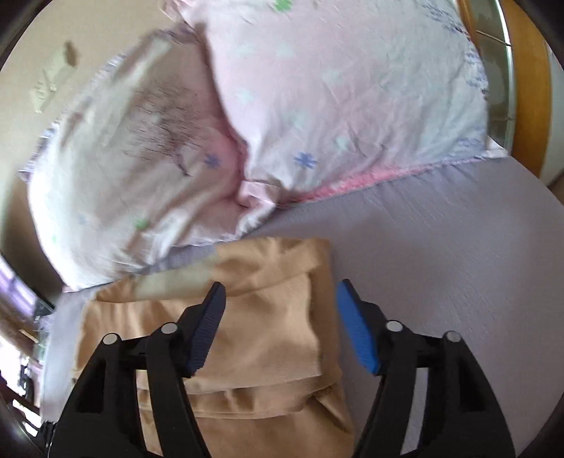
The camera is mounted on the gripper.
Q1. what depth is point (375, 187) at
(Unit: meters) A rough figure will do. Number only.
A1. 0.28

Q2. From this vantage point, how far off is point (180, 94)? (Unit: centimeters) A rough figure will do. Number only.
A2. 21

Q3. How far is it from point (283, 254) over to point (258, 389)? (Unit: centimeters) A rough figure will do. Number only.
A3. 13

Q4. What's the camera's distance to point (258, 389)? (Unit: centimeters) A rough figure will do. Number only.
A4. 13

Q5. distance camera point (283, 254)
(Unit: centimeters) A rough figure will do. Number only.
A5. 21

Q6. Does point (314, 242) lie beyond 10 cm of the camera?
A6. yes

